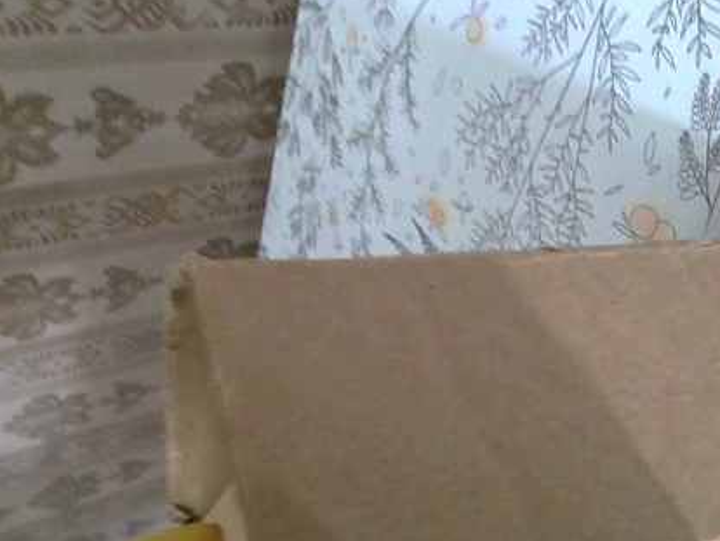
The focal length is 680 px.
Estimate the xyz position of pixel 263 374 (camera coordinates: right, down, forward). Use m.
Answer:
(-0.011, 0.012, 0.079)

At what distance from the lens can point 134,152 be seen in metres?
0.405

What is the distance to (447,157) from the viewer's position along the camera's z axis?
0.930 ft

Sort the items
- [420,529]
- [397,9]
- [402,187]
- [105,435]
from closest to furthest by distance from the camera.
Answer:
[420,529]
[397,9]
[402,187]
[105,435]

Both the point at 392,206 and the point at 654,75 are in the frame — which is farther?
the point at 392,206

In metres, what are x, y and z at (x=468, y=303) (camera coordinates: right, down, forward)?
(0.014, 0.004, 0.091)

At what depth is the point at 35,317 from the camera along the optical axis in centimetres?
46.4

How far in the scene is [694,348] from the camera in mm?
92

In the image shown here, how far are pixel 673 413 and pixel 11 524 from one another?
71.5 centimetres

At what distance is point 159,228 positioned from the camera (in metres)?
0.459

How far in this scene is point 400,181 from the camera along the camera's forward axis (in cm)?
31.7

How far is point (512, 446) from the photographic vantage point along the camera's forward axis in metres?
0.078

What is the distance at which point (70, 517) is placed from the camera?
69.0cm

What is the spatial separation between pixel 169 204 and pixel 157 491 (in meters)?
0.424

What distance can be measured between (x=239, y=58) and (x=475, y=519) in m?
0.361

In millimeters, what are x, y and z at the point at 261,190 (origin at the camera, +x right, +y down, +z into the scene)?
(-69, -55, 476)

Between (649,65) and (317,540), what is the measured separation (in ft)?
0.574

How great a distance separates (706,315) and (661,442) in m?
0.024

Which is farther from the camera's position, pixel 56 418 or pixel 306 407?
pixel 56 418

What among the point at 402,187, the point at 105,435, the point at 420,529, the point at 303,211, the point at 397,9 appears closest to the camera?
the point at 420,529

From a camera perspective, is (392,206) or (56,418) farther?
(56,418)

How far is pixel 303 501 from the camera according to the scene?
7.2cm

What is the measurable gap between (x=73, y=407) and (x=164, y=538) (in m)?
0.527
